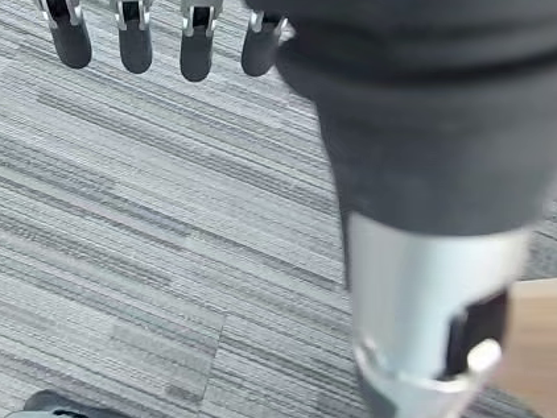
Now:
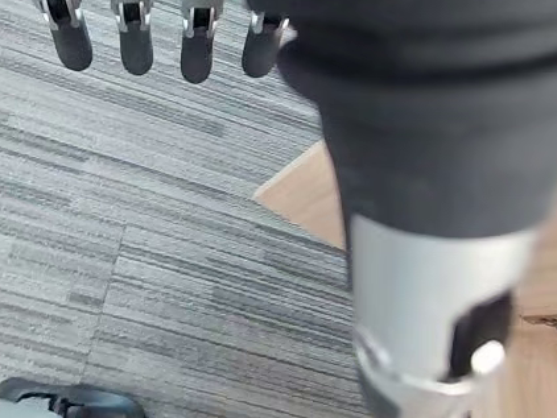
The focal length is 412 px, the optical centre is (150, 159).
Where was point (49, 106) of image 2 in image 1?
[154, 175]
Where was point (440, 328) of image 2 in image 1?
on the gripper
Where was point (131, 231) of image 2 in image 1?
[232, 320]
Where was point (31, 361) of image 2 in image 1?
out of view
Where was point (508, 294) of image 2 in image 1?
on the gripper
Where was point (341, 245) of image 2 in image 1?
hidden
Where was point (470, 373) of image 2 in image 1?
on the gripper
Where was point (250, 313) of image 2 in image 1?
out of view
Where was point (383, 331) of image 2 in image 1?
on the gripper
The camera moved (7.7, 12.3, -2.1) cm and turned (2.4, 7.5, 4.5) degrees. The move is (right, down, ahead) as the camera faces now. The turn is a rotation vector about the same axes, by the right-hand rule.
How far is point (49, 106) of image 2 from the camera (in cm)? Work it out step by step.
Match in image 1: (154, 175)
Lens distortion: small
Without the rotation = (154, 175) rotated by (-2.4, -7.5, -4.5) degrees = (102, 194)
Shift in y = 194 - 106 = 88 px
Pixels from centre = 194 - 159 = 35 px
Depth = (focal length * move down - pixels from centre * move ahead) / shift = (412 * 12.3 - 35 * (-2.1)) / 88 = (5067.6 - (-73.5)) / 88 = 5141.1 / 88 = 58.4 cm
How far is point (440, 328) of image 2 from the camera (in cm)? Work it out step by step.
Match in image 1: it moves with the camera, so can't triangulate
Depth ≈ 6.8 cm
